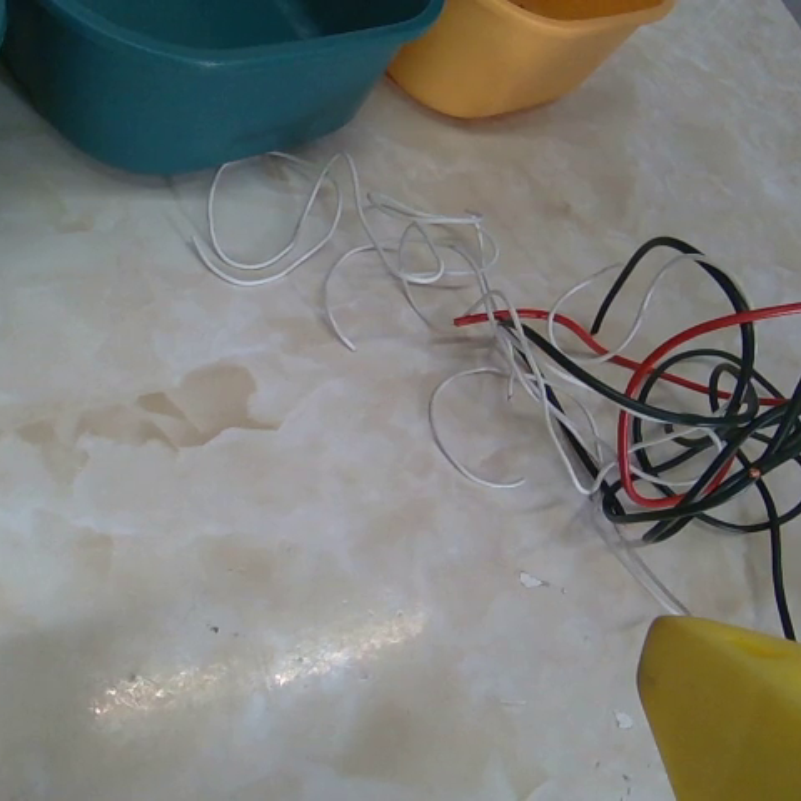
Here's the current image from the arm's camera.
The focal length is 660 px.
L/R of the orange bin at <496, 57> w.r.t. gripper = right
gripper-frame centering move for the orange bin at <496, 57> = right by 7.8 cm / up by 8.4 cm
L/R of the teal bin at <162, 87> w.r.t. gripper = left
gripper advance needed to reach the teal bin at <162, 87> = 14.5 cm
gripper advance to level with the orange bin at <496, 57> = 24.8 cm
